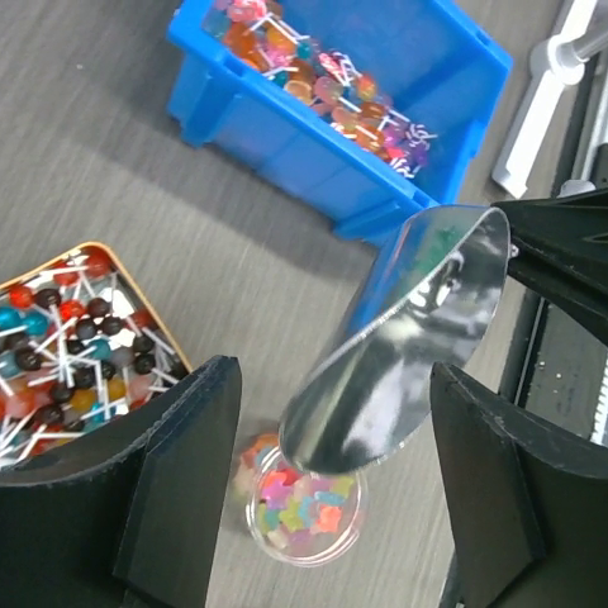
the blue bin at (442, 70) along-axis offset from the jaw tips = 311 mm.
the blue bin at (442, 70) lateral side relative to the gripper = Right.
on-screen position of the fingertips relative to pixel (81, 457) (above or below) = Above.
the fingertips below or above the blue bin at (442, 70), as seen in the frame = Below.
